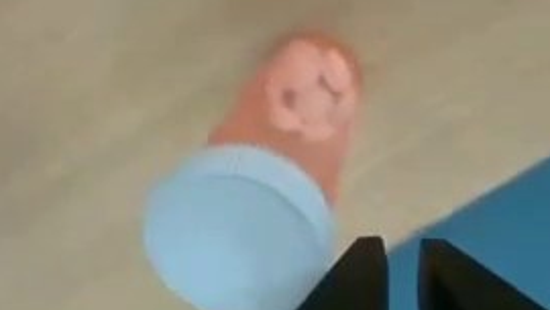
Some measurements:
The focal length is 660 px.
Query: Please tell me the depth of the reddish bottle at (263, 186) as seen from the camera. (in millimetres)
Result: About 90 mm from the camera.
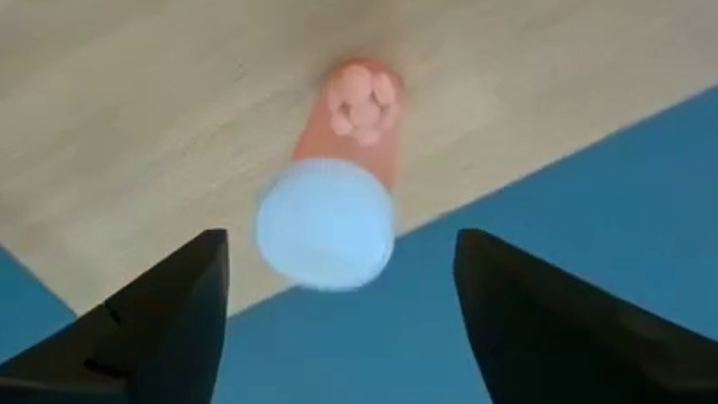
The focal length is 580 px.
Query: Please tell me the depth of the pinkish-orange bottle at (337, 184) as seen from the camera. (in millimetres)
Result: About 105 mm from the camera.
